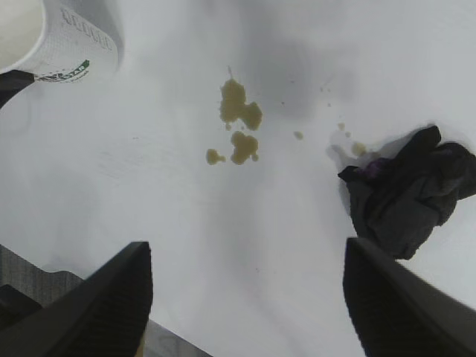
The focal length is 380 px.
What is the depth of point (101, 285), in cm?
9.0
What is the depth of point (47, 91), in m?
0.456
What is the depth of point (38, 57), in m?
0.276
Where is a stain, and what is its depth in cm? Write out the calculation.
Position in the image: (245, 144)
Edge pixels: (244, 134), (244, 162)
Size in the image = 162 − 134 = 28 px
Physical size ≈ 2.7 cm
Depth = focal length × physical size ÷ size in the image = 380 × 2.7 ÷ 28 = 36.6 cm
